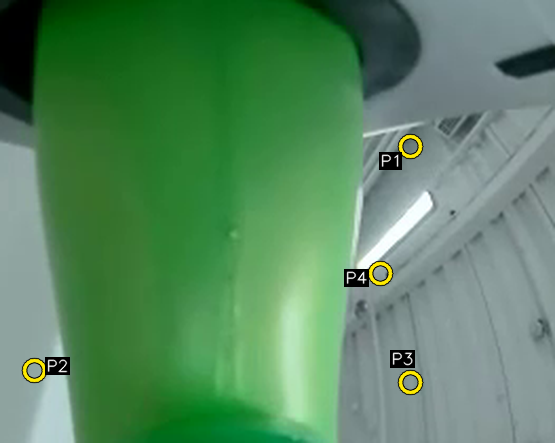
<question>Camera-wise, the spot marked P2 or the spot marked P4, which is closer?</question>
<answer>spot marked P2</answer>
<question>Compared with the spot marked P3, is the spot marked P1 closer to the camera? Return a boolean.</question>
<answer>false</answer>
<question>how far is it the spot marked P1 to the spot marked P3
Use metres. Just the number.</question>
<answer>2.5</answer>
